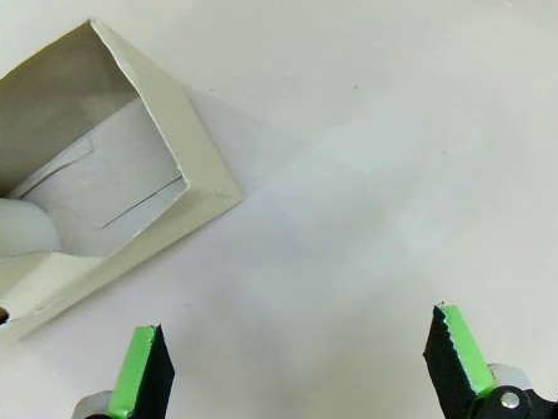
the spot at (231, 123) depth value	24.9 cm.
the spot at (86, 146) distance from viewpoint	25.9 cm.
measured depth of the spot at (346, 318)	23.4 cm.
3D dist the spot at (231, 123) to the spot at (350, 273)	10.5 cm.
